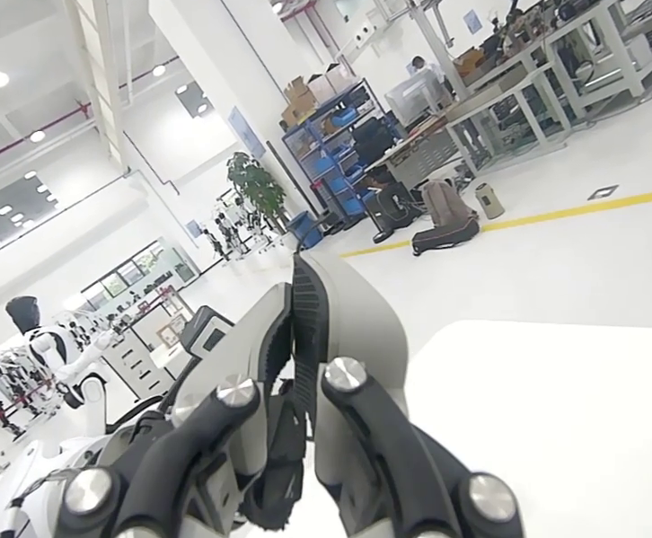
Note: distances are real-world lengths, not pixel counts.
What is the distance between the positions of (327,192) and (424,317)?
2.725 metres

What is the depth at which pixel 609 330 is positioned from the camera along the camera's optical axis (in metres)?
0.582

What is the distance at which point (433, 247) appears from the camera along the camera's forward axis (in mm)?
3098

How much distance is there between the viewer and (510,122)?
4016mm

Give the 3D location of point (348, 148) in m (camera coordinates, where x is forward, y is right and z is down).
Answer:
(4.512, 0.225, -1.324)

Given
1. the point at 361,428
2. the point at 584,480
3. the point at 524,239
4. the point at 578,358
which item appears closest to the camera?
the point at 361,428

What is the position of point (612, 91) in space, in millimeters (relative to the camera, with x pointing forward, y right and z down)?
(3260, 2125, -1326)

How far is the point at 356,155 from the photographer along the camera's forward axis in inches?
179.16

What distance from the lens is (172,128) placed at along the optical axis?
20.376 feet

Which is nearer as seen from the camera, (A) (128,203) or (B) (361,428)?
(B) (361,428)

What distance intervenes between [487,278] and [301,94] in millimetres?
2827

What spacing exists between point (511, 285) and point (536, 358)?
160.5cm

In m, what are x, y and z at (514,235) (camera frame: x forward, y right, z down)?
(2.532, 1.118, -0.195)

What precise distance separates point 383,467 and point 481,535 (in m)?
0.018

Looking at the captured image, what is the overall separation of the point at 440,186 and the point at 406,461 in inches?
126.31

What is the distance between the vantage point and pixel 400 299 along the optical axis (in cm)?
272.0

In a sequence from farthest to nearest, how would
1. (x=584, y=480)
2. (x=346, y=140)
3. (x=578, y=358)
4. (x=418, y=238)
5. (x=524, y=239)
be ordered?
(x=346, y=140) > (x=418, y=238) > (x=524, y=239) > (x=578, y=358) > (x=584, y=480)

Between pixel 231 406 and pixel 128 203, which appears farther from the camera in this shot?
pixel 128 203

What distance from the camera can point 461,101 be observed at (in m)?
3.972

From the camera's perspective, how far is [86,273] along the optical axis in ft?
19.447

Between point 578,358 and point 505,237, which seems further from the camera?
point 505,237

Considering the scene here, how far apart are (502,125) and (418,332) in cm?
283.9

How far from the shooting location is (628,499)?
1.297 ft
